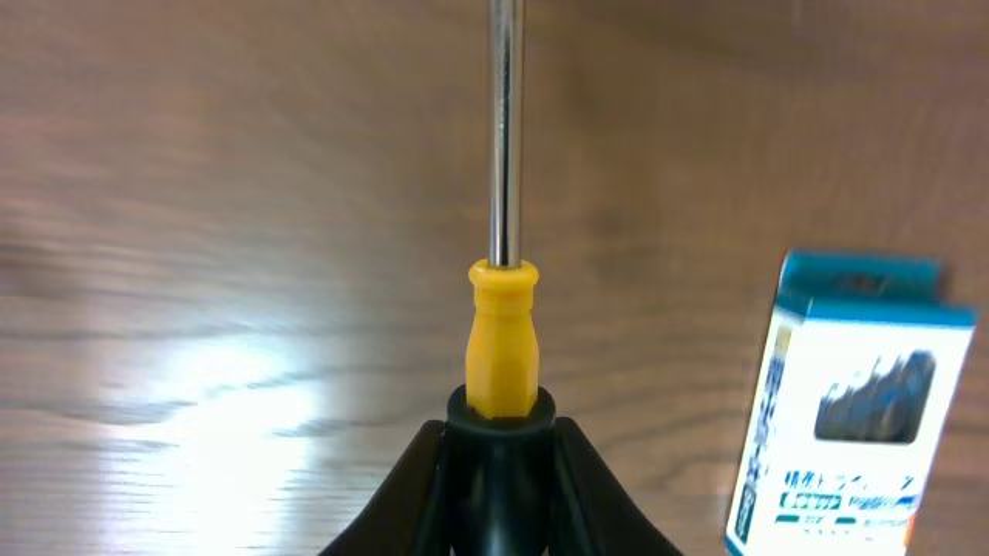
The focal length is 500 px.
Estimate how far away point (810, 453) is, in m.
0.213
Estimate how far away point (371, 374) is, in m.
0.214
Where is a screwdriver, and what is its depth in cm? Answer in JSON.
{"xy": [502, 331], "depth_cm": 8.0}
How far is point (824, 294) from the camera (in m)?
0.212
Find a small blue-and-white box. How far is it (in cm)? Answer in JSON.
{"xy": [842, 408], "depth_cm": 21.1}
